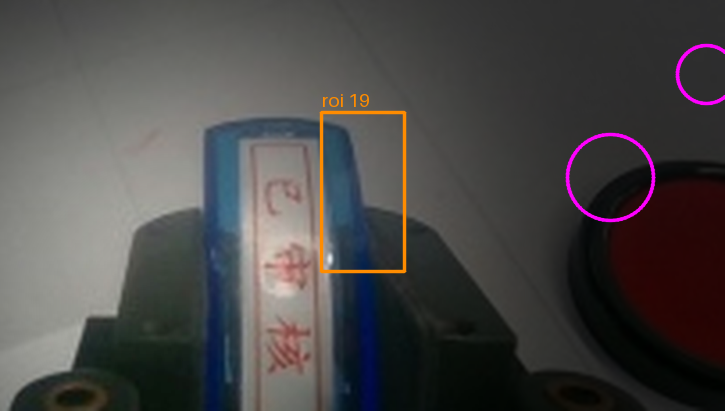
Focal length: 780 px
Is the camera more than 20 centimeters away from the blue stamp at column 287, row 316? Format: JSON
{"value": false}
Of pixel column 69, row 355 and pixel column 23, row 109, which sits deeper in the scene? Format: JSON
{"value": "pixel column 23, row 109"}
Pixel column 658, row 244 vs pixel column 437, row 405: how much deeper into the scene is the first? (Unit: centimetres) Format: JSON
{"value_cm": 14.1}
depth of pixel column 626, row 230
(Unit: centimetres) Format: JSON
{"value_cm": 22.1}
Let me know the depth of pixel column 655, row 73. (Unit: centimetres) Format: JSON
{"value_cm": 27.1}
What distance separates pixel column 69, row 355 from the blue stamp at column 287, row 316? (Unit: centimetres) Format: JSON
{"value_cm": 13.0}
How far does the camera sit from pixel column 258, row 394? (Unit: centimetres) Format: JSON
{"value_cm": 8.8}
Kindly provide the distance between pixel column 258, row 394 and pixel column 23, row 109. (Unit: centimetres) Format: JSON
{"value_cm": 19.0}
